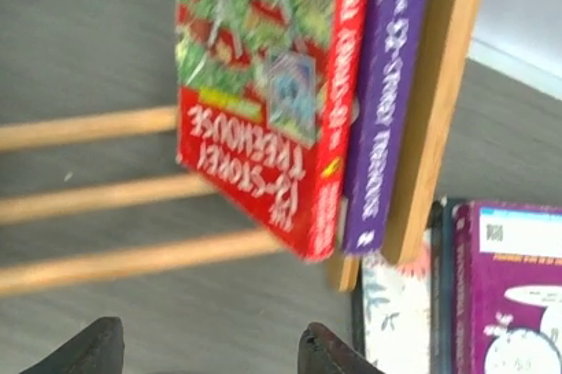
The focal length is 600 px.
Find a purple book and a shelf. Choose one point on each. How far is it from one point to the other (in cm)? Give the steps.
Purple book: pixel (392, 63), depth: about 24.5 cm
Shelf: pixel (70, 203), depth: about 36.1 cm
Gap in the image plane: about 16.9 cm
Depth gap = 36.1 - 24.5 = 11.6 cm
Straight-line distance = sqrt(gap in the image plane^2 + depth gap^2) = sqrt(16.9^2 + 11.6^2) = 20.5 cm
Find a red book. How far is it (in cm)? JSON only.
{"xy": [269, 77], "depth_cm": 28.5}
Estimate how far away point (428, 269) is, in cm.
41.3
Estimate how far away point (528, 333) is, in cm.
37.4
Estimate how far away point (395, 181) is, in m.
0.291
